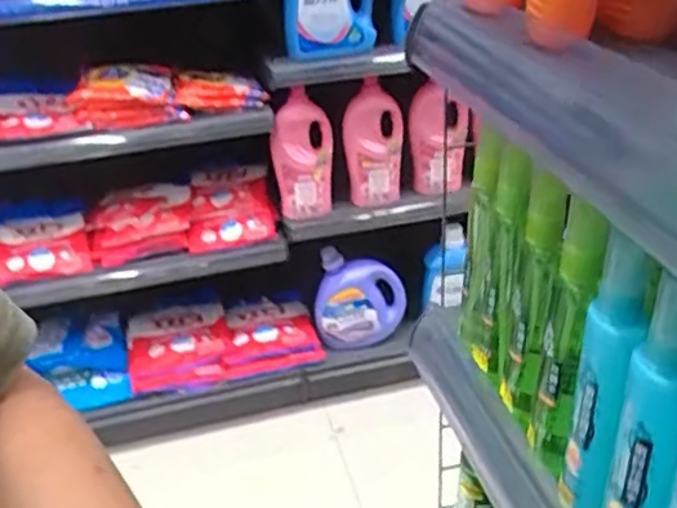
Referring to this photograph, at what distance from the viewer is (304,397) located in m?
1.95

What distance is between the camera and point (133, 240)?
5.518 ft

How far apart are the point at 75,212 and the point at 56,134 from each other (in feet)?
0.94

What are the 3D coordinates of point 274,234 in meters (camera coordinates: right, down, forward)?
(-0.150, -0.047, 1.752)

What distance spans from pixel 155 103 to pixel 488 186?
1.13 metres

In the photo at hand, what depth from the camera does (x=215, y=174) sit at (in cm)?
178.8

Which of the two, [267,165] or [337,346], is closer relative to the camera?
[267,165]

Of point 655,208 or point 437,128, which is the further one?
point 437,128

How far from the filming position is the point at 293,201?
1.69 metres

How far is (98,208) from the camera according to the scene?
1709 mm

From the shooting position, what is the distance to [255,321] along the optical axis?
1.99 metres

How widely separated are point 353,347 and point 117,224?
655 mm

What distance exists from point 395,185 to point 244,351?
568mm

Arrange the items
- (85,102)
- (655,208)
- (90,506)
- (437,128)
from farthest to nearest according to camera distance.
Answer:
(437,128)
(85,102)
(90,506)
(655,208)

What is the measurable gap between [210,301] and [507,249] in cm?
165.7

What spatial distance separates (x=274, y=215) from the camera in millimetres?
1746

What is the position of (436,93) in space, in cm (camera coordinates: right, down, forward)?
(20.5, -33.7, 157.0)

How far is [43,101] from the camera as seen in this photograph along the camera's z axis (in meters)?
1.52

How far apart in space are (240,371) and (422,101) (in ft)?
2.63

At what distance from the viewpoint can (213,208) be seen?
173.9cm

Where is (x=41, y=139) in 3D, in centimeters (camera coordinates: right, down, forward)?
(-57.1, -22.0, 145.3)

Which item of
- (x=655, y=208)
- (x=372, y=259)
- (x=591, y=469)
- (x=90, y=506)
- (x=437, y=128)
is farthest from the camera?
(x=372, y=259)

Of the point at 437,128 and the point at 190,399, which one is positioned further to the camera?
the point at 190,399
